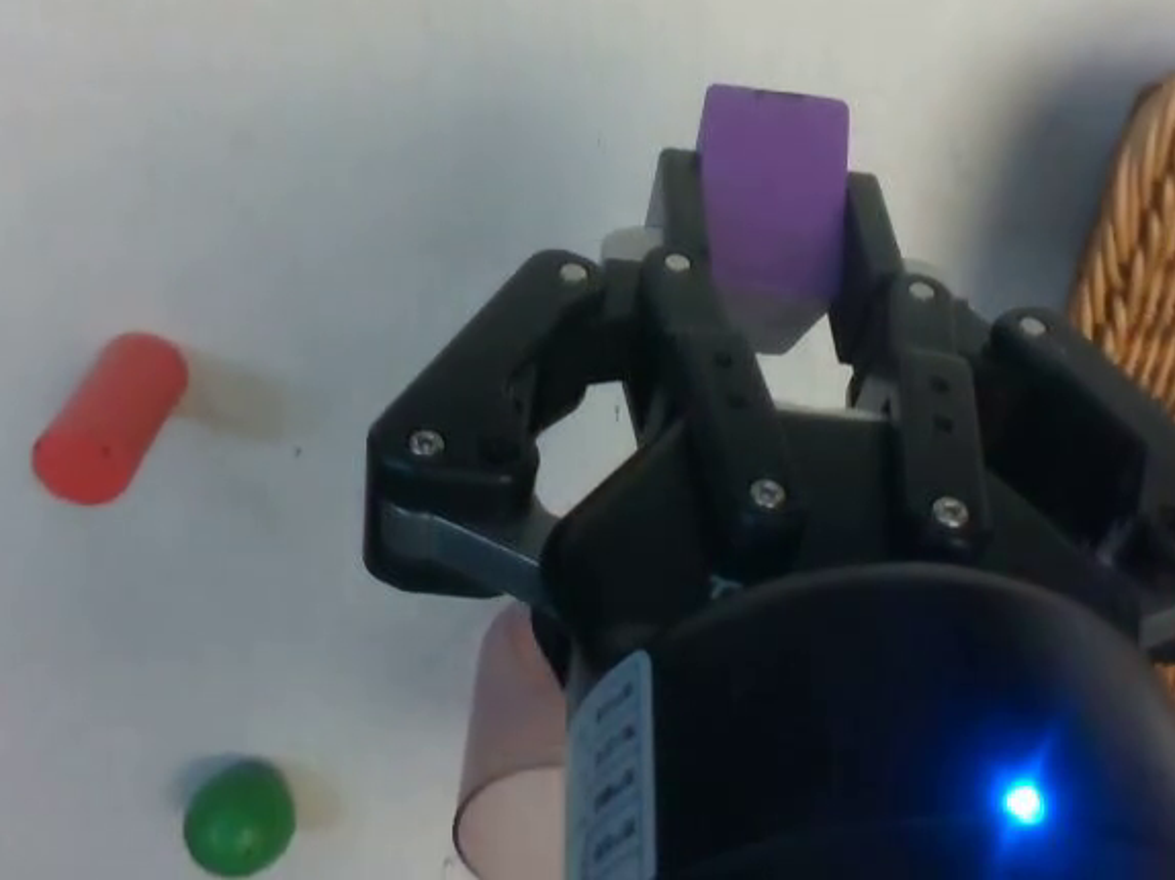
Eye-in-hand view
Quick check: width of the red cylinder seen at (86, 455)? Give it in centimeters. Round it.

around 3 centimeters

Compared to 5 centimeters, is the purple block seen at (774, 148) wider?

no

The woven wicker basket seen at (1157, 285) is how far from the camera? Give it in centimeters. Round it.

around 39 centimeters

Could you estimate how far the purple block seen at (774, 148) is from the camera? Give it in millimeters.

around 220 millimeters

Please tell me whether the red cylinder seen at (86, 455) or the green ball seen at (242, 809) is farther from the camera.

the green ball

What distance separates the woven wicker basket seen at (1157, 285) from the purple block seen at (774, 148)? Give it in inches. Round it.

around 9 inches

